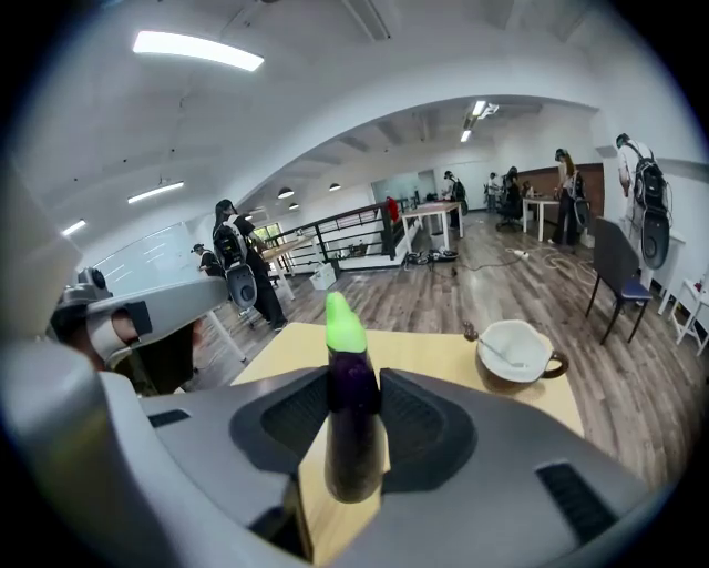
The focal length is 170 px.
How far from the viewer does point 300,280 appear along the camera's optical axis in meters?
3.354

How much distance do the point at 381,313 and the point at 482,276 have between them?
4.375ft

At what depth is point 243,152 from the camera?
8.721ft

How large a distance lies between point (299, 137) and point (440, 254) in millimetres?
2985

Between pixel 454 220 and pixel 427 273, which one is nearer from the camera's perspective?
pixel 427 273

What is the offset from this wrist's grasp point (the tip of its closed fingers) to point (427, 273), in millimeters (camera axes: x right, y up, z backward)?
(965, 199, -2071)

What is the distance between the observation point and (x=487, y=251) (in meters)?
2.326

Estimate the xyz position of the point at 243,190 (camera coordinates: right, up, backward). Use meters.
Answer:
(-2.666, 2.202, -3.171)

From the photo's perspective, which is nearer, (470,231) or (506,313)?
(506,313)

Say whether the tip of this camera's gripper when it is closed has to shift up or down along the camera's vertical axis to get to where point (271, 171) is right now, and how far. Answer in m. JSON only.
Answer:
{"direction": "up", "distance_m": 2.234}

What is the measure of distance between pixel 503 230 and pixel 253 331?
542.2 centimetres

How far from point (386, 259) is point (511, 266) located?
1.899 metres

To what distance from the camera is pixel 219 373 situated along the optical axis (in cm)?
136.4

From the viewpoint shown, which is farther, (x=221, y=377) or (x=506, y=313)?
(x=221, y=377)

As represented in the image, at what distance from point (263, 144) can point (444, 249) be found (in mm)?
3868

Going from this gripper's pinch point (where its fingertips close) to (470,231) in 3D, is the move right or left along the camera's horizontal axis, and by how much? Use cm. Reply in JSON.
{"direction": "right", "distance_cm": 283.8}

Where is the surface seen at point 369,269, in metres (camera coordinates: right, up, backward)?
(0.216, 0.259, -2.842)

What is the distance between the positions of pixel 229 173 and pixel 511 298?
573.8 cm

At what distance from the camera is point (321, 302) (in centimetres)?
226.9

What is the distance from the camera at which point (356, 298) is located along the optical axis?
2066 millimetres

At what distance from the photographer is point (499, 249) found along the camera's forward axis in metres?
2.299

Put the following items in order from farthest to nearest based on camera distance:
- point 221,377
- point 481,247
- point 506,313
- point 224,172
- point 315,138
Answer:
point 224,172 → point 481,247 → point 315,138 → point 221,377 → point 506,313

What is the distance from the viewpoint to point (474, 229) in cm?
366.2

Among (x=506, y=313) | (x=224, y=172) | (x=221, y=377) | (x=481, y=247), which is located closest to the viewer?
(x=506, y=313)

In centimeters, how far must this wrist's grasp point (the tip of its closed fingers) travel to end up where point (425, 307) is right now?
161.3

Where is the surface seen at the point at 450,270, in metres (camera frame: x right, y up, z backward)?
(1.274, 0.191, -2.101)

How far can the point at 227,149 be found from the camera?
2.716 meters
